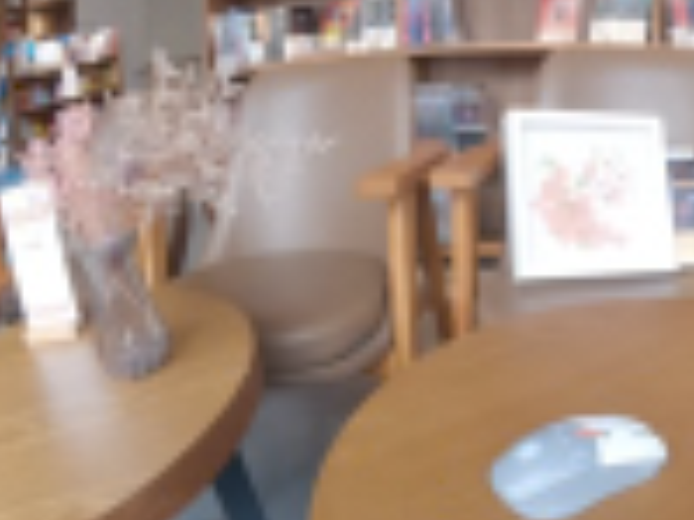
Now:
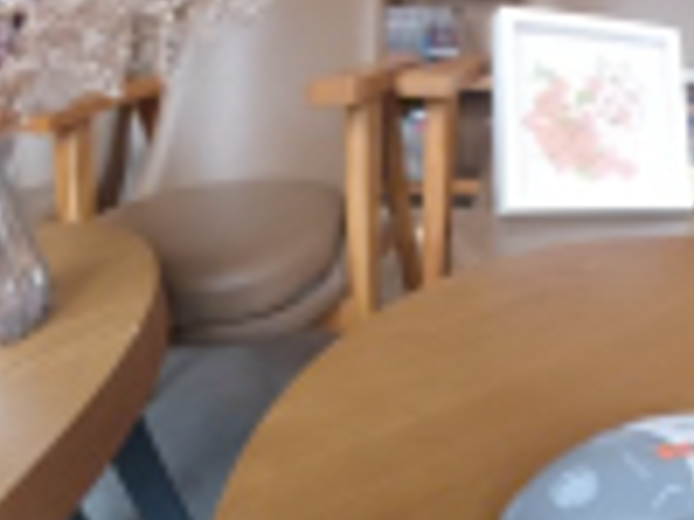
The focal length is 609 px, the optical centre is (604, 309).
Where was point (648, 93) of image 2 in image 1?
[636, 174]
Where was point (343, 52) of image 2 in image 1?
[381, 144]
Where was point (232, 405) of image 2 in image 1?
[290, 443]
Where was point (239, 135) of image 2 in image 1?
[294, 212]
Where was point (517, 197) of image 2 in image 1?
[528, 268]
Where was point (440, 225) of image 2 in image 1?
[468, 291]
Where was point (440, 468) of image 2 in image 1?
[458, 450]
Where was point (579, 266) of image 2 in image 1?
[562, 325]
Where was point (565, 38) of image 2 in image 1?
[564, 132]
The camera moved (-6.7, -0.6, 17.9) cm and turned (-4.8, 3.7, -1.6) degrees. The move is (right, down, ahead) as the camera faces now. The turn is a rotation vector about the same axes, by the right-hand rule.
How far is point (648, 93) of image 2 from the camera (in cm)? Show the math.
Same point in image 1: (636, 174)
Lens distortion: too large to triangulate
Estimated depth ≈ 85.4 cm
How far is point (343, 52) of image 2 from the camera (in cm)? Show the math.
Same point in image 1: (381, 144)
Lens distortion: too large to triangulate
Estimated depth ≈ 90.9 cm
